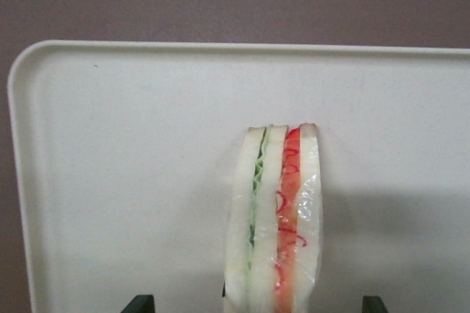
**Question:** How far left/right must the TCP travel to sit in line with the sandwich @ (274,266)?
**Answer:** right 0.6 centimetres

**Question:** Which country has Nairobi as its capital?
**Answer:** Kenya

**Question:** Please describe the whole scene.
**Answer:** A wrapped sandwich with white bread and green and red-orange layers sits on a pale, round-cornered surface that looks like a tray. Around the outside is a dark brownish surface. Two dark tips, likely the gripper's fingers, show at the bottom edge.

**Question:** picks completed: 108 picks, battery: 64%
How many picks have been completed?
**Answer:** 108 picks have been completed.

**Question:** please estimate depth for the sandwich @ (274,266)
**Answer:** about 16.8 centimetres

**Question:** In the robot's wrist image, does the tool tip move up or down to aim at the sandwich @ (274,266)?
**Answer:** up

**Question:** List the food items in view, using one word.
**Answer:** Sandwich

